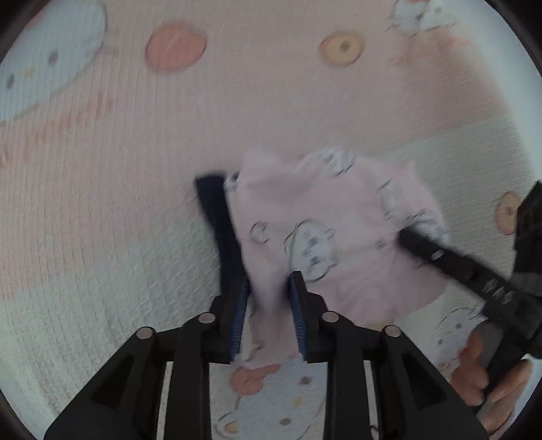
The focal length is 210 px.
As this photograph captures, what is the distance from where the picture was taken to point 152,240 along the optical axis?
0.12 m

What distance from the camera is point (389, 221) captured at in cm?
13.3

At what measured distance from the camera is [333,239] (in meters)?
0.12

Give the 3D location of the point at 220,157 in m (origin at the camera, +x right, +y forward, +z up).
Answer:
(-0.035, 0.148, 0.051)

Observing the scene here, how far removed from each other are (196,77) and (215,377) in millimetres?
236

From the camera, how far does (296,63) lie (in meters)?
0.18

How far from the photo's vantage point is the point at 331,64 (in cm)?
19.6

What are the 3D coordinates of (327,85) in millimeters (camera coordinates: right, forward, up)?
(71, 202, 167)

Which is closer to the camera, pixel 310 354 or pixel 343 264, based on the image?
pixel 310 354

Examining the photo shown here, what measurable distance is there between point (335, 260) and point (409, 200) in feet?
0.27

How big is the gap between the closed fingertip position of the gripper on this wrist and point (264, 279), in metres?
0.02

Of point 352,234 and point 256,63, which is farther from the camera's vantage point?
point 256,63

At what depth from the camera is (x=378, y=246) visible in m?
0.13

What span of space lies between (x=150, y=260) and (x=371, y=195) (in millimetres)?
153

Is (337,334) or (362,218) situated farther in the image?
(362,218)

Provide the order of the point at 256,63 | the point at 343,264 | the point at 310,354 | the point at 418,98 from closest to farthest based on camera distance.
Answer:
the point at 310,354 → the point at 343,264 → the point at 256,63 → the point at 418,98

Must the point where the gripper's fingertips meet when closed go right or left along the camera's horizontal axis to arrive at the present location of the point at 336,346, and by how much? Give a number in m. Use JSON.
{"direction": "right", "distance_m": 0.024}

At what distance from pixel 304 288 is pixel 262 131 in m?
0.14

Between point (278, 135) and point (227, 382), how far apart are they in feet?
0.65

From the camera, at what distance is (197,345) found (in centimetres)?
6.0

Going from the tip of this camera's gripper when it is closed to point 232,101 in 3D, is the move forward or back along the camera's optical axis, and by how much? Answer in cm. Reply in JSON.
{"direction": "forward", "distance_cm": 3.1}

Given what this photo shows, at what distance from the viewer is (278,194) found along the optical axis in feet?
0.40

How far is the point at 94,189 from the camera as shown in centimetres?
10.4

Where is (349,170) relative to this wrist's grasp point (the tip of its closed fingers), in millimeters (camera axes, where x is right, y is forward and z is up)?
(59, 8, 75)

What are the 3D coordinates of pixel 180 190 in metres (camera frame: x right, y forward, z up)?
(-0.058, 0.130, 0.024)

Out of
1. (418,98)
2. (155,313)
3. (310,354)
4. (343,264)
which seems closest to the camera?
(310,354)

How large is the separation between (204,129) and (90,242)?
0.385ft
